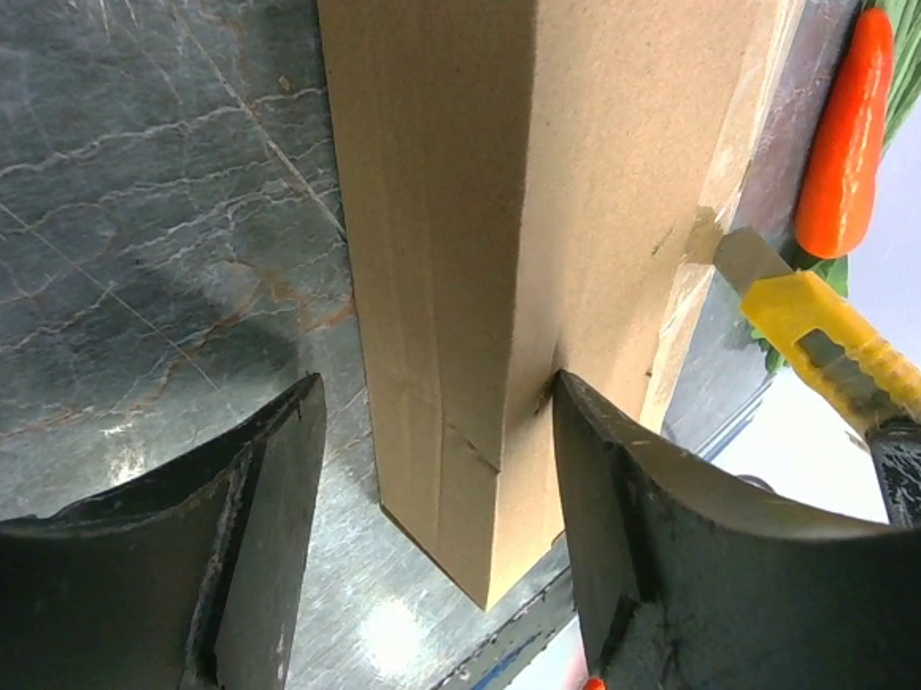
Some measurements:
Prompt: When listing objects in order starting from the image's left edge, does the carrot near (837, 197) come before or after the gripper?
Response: after

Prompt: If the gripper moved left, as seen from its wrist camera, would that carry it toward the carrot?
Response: no

